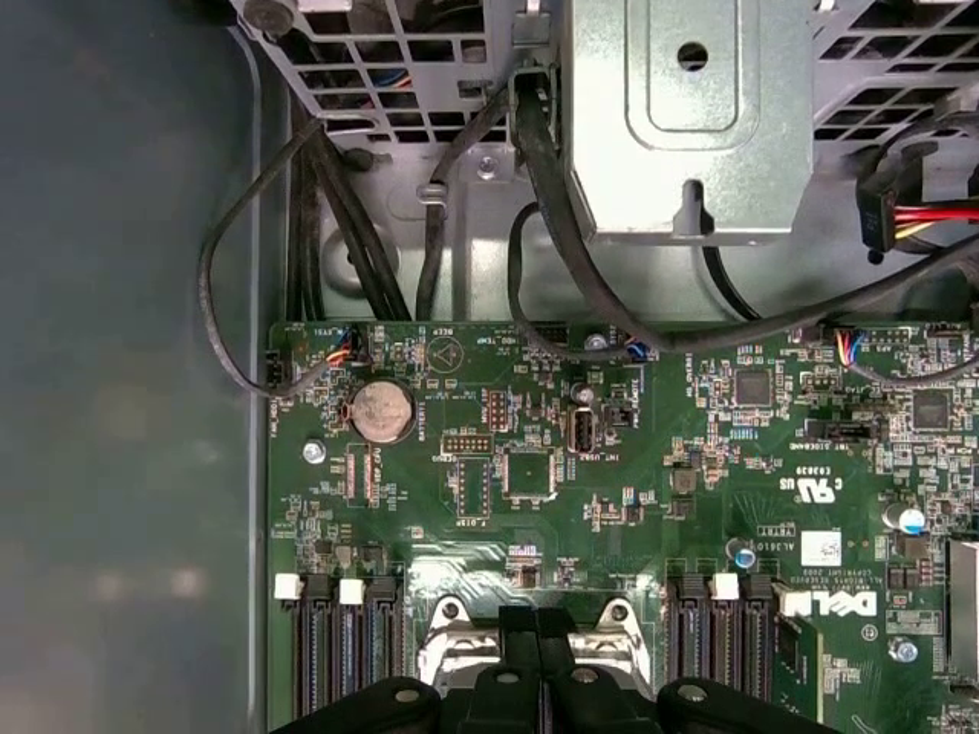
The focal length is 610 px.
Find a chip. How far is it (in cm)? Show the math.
Position in the image: (929, 404)
Endpoints: (930, 390), (930, 428)
Span in the image = 428 - 390 = 38 px
Actual span ~ 1.3 cm
Distance from the camera = focal length * actual span / span in the image = 610 * 1.3 / 38 = 20.9 cm
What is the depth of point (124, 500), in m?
0.134
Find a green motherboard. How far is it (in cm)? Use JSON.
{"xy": [478, 467], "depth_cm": 20.2}
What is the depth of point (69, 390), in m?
0.117
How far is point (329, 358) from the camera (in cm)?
18.3
